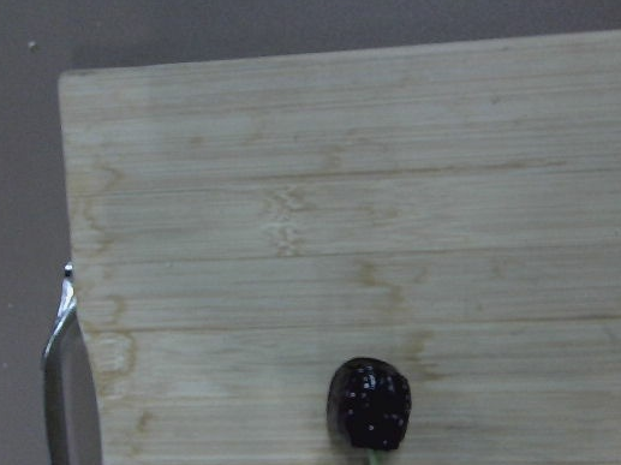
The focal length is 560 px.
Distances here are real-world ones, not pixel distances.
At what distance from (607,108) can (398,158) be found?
67 mm

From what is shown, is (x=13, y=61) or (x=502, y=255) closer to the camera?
(x=502, y=255)

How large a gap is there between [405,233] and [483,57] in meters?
0.06

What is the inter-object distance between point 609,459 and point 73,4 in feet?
0.79

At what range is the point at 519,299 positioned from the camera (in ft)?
0.58

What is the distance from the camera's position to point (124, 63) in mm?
201

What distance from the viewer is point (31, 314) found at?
0.21 metres

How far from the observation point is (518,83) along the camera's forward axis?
0.17 metres

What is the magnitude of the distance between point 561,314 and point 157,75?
155 millimetres

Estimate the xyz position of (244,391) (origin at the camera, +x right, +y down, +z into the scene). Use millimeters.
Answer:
(-22, 54, 190)

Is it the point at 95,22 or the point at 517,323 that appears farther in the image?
the point at 95,22

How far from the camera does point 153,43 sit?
20.0cm

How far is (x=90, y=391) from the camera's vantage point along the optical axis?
0.21m

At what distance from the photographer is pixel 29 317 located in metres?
0.21

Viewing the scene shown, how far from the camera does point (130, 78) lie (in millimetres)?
190

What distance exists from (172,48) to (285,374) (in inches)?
4.73

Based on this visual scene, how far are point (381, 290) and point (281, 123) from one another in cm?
6.4

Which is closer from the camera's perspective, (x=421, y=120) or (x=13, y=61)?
(x=421, y=120)

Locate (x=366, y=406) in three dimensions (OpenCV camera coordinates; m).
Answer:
(0.017, 0.053, 0.169)

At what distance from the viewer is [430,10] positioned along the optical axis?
186mm

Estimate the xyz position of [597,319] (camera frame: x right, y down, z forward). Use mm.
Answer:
(93, 28, 175)
